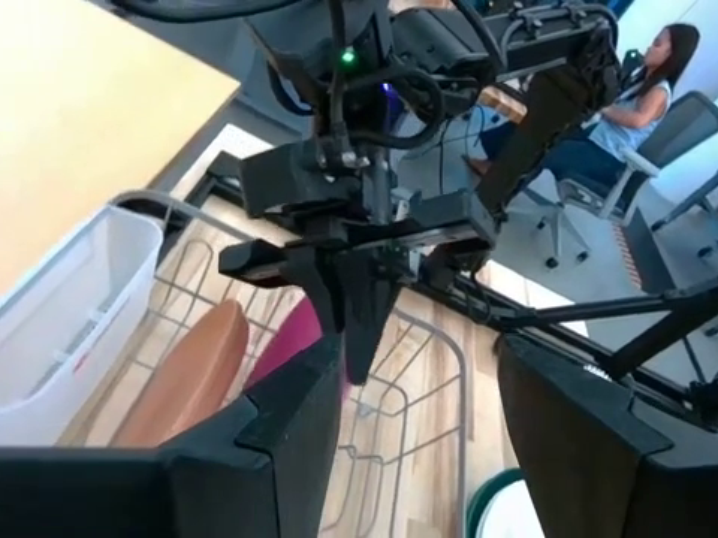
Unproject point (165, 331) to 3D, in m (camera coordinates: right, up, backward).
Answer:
(-0.211, -0.068, -0.535)

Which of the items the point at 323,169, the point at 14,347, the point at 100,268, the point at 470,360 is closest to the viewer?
the point at 323,169

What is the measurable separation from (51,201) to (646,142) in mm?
2792

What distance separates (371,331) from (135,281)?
21.0 cm

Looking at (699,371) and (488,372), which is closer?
(488,372)

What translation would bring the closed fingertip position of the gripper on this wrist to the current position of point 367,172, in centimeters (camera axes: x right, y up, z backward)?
(-0.9, 8.0, -19.5)

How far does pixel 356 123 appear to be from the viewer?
309mm

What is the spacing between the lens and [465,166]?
2815 mm

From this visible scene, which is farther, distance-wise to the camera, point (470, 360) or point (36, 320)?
point (470, 360)

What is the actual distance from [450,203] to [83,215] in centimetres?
50.1

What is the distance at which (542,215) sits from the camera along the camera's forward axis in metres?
2.95

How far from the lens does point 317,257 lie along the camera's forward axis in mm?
307

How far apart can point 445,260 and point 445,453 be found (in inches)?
11.24

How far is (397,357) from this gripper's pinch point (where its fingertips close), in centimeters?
56.0

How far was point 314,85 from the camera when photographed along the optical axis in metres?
0.28

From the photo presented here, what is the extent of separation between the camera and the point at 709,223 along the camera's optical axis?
11.872 ft

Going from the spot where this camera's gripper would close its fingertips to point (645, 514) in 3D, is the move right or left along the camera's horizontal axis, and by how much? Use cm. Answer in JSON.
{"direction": "right", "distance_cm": 1.9}

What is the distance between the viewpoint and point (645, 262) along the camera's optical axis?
3.21 metres

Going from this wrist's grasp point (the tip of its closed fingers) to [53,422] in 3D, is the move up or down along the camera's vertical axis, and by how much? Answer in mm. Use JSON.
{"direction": "down", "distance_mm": 88}

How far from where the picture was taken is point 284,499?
0.202ft

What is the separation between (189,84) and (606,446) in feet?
3.10

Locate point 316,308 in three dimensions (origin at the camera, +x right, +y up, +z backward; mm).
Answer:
(-27, -25, -309)

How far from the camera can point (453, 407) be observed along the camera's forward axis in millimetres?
644

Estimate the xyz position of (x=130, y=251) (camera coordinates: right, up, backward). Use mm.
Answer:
(-201, 15, -433)

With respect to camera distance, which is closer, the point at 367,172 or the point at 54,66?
the point at 367,172

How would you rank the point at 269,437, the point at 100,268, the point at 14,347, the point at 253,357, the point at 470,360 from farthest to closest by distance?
the point at 470,360, the point at 253,357, the point at 100,268, the point at 14,347, the point at 269,437

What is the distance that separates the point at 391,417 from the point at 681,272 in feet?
11.28
